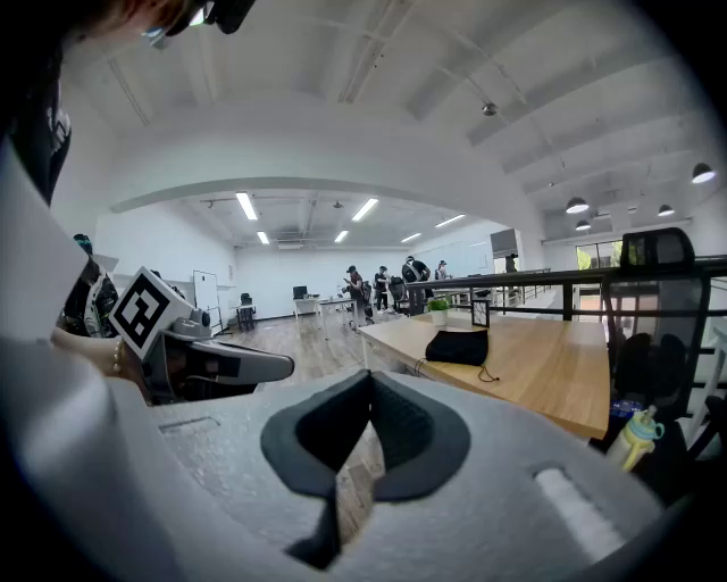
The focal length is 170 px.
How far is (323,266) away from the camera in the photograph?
20.859ft

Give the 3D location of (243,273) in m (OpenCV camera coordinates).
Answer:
(-4.556, -0.440, 5.487)

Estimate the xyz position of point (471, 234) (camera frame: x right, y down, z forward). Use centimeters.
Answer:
(362.2, -176.1, 530.3)

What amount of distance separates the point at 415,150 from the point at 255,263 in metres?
6.146

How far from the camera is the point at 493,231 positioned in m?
4.685

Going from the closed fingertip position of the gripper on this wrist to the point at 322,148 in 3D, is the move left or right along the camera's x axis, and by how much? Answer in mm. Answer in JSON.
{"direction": "left", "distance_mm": 502}

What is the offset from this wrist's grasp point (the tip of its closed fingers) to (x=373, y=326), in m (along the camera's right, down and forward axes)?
(0.045, 0.239, 1.079)

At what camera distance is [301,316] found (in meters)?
6.043

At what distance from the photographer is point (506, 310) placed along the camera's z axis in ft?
3.451

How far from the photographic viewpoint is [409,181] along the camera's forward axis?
2.031 m

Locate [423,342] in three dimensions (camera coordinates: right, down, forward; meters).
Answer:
(0.260, 0.270, 0.762)

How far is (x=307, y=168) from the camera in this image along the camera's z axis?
151.8 centimetres

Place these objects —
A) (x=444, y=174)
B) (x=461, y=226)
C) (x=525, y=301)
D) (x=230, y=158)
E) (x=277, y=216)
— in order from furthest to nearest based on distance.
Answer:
(x=461, y=226)
(x=277, y=216)
(x=525, y=301)
(x=444, y=174)
(x=230, y=158)

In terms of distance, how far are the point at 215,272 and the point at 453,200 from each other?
5902 mm

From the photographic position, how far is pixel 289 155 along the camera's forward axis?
1.442 metres

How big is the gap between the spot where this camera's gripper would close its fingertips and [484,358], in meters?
0.587

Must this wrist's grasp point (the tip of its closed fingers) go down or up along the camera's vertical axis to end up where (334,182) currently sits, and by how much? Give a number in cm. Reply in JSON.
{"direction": "up", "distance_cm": 116.4}

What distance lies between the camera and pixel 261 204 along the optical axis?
366.3cm

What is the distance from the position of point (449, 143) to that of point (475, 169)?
2.531 feet

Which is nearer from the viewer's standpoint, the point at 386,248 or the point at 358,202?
the point at 358,202

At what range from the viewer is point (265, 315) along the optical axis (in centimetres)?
567.3

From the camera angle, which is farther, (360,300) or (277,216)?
(277,216)

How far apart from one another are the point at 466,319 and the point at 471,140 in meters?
3.827

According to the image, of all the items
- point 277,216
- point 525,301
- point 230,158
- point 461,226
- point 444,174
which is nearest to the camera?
point 230,158

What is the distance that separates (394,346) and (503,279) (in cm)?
93.9

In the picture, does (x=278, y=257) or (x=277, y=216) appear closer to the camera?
(x=277, y=216)

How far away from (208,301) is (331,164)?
13.976 feet
